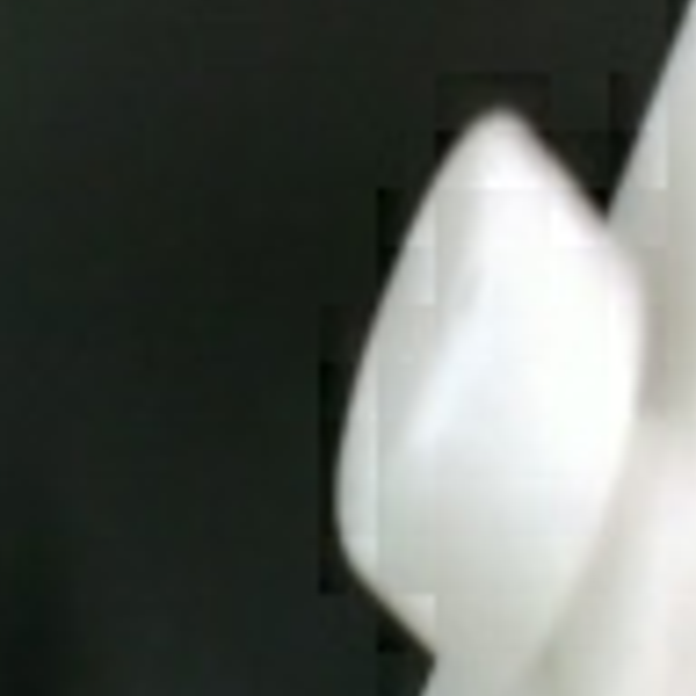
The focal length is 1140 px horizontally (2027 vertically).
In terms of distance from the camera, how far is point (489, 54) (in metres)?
0.098

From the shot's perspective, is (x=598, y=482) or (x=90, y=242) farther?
(x=90, y=242)

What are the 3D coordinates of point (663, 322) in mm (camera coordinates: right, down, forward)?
(24, -1, 88)

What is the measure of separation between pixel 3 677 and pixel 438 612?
0.136 ft

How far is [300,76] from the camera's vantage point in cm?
9.6

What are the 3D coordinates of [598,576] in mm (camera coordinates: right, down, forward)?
(18, 9, 84)

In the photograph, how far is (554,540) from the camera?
2.90 inches

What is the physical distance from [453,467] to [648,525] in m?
0.016

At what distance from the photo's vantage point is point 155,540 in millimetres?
98

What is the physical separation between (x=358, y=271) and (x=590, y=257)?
2.7 cm

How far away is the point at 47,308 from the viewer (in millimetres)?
95

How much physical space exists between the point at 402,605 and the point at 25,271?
3.7 cm

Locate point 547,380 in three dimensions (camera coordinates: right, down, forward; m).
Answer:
(0.013, 0.001, 0.073)

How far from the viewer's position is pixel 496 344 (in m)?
0.072

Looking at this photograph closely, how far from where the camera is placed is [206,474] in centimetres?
9.8

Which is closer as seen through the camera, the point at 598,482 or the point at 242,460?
the point at 598,482

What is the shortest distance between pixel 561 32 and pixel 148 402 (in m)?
0.039

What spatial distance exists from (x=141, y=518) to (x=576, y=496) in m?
0.040

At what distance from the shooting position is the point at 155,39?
0.308 feet

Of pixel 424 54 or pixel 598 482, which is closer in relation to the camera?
pixel 598 482

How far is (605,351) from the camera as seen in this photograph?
0.244ft
